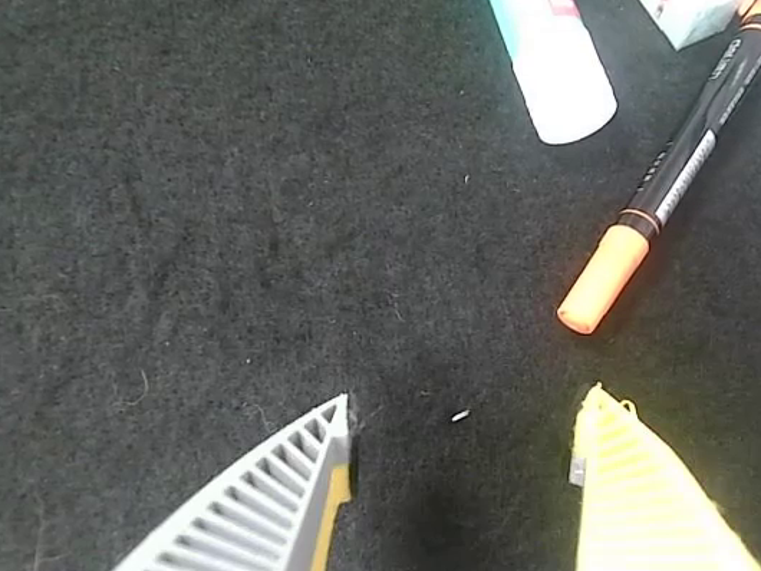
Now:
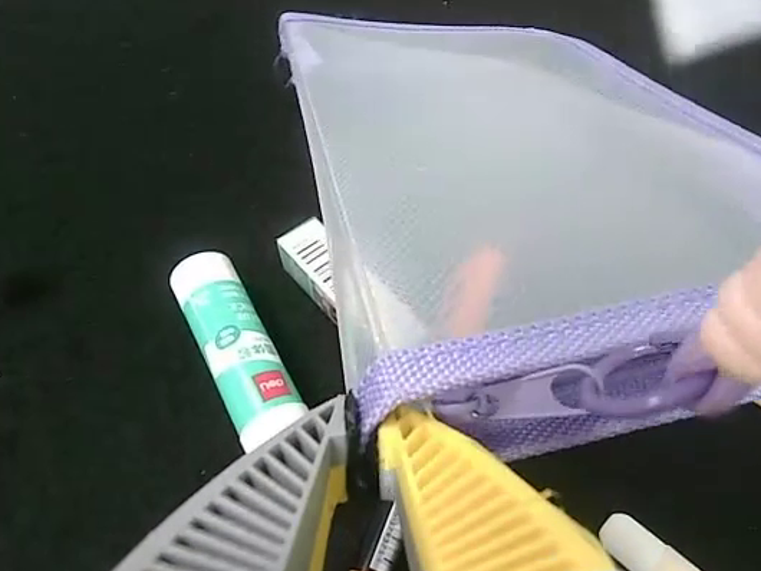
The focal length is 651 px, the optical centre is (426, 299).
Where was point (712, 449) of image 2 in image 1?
out of view
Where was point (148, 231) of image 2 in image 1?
out of view
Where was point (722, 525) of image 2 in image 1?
out of view
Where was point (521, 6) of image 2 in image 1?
out of view
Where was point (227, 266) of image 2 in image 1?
out of view
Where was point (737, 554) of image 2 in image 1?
out of view
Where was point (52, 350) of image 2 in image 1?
out of view
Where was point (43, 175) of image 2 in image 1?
out of view
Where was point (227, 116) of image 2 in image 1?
out of view
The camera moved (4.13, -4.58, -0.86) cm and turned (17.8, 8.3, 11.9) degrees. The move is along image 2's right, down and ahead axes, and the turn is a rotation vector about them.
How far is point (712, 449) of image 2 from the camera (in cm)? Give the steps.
Match in image 1: out of view, so can't triangulate
Depth ≈ 19.7 cm
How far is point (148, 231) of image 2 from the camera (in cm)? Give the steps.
Match in image 1: out of view, so can't triangulate
Depth ≈ 23.6 cm
